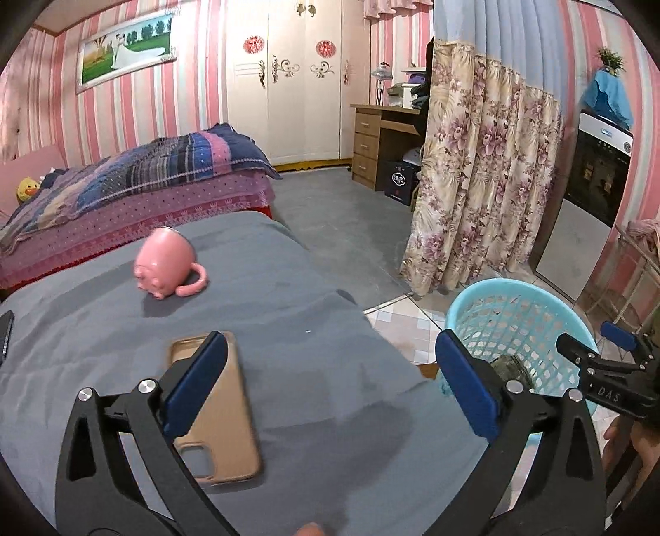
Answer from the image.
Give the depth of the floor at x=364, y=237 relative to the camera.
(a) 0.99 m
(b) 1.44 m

b

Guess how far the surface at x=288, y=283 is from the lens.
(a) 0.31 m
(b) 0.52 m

a

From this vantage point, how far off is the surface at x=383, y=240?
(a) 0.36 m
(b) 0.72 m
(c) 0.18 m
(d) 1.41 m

d

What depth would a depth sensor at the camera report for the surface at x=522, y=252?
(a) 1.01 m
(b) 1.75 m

a

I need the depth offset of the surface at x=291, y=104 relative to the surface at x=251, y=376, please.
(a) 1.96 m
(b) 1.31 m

a

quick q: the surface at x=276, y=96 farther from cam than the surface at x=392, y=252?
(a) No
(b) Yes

b

